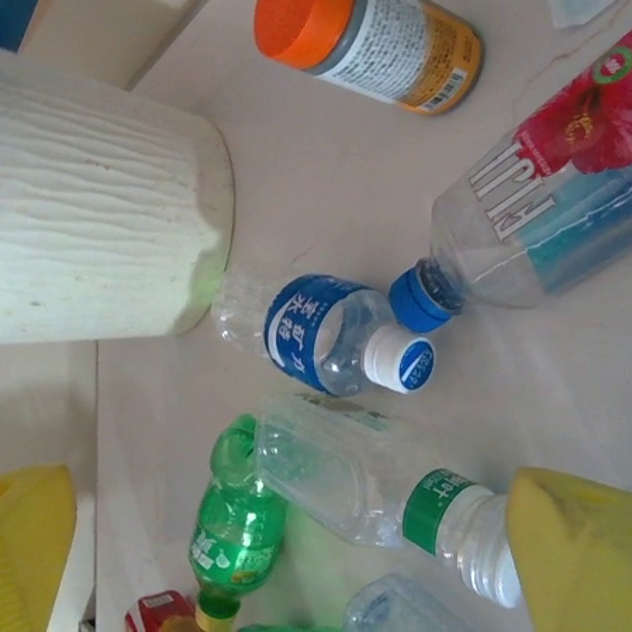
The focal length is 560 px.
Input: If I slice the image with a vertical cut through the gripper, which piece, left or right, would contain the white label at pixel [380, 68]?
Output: right
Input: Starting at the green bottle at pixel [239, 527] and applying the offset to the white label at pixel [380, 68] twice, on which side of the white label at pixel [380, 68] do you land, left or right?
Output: right
